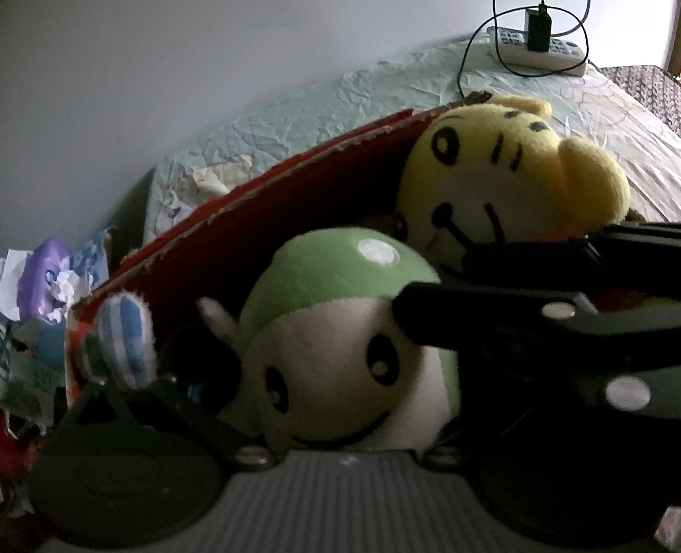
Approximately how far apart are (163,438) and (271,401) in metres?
0.04

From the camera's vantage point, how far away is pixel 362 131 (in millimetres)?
165

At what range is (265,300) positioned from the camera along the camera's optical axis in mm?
100

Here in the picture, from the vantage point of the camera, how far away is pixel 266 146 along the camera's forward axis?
1.329 ft

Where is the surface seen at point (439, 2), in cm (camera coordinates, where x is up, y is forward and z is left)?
(47.0, 40.1, -16.4)

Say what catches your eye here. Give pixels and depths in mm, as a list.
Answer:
- green-capped mushroom plush (341,339): 88 mm
- blue-striped soft toy (124,334): 116 mm
- wrinkled sheet (319,113): 417 mm
- yellow striped tiger plush (496,179): 121 mm
- power strip (515,55): 378 mm
- red cardboard box (297,162): 162 mm

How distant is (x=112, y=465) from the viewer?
4.6 cm

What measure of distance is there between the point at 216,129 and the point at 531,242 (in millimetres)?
502

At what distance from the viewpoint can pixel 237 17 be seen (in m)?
0.34

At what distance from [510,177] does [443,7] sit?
52.7cm

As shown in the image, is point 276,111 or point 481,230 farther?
point 276,111

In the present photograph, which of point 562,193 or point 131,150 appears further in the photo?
point 131,150

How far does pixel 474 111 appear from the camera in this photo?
0.13m

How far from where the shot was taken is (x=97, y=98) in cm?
34.1

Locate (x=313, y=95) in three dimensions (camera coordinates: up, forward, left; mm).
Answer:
(276, 449, 43)

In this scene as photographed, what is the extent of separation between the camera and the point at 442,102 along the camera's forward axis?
37.4 cm

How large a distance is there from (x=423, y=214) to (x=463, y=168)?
3.1cm

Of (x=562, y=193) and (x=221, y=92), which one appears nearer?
(x=562, y=193)
